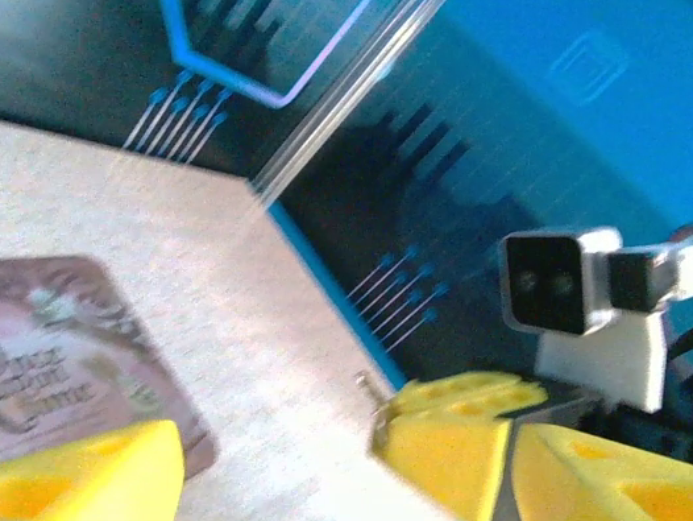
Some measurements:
Query: Check: the point at (252, 512) nearer than 20 cm to camera?
a) No
b) Yes
Result: a
Query: 30 cm: is the point at (73, 120) farther than that from the camera?
a) No
b) Yes
Result: b
Query: need distance the point at (252, 512) to the point at (340, 418)
a) 19.2 cm
b) 32.4 cm
Result: a
Query: Let me know the depth of the point at (119, 281).
a) 26.1 cm
b) 50.2 cm
Result: b
Query: Give the depth of the point at (23, 71) relative to the camera.
a) 32.3 cm
b) 53.9 cm
c) 89.8 cm
d) 149.7 cm
Result: b
Query: Between the point at (638, 428) and the point at (340, 418), which is nearer the lens?
a) the point at (638, 428)
b) the point at (340, 418)
Result: a
Query: The point at (472, 116) is how far from the camera?
a) 226.2 cm
b) 131.0 cm
c) 75.9 cm
Result: c
Query: From the point at (73, 120), how far is the point at (119, 281)?
a) 24.9 cm
b) 12.1 cm
Result: a
